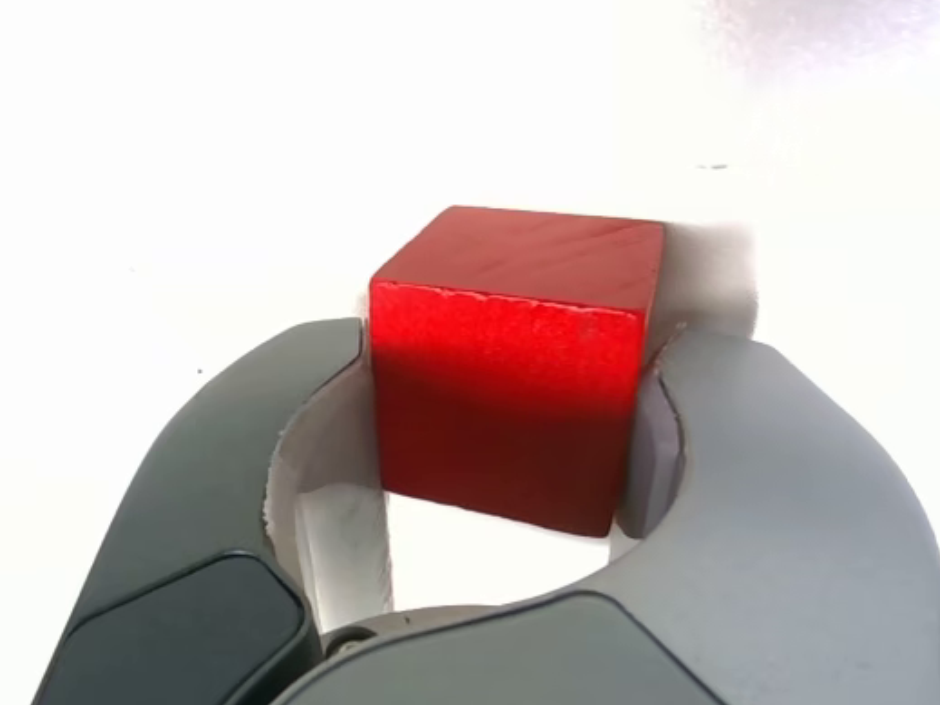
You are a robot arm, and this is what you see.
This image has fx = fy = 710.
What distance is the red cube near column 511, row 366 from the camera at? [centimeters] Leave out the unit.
10.2
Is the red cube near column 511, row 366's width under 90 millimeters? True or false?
True
